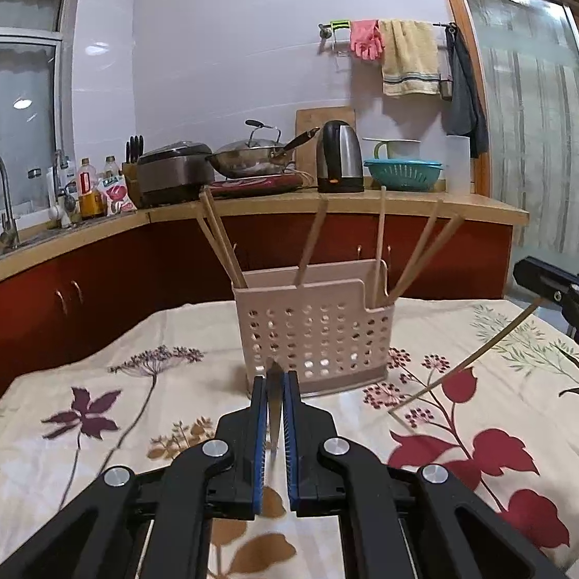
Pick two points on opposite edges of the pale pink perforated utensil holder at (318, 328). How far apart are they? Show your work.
True size ~ 17.9 cm
Edge pixels: (241, 337), (392, 321)
Size in pixels = sqrt((392 - 241)**2 + (337 - 321)**2) = 152 px
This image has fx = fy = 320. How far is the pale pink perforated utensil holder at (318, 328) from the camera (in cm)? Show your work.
Distance from the camera = focal length * true size / size in pixels = 320 * 17.9 / 152 = 37.7 cm
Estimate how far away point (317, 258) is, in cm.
83.6
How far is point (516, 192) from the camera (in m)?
1.171
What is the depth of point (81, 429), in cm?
33.0
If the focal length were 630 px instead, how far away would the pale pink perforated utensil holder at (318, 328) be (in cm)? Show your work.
Distance from the camera = focal length * true size / size in pixels = 630 * 17.9 / 152 = 74.2 cm
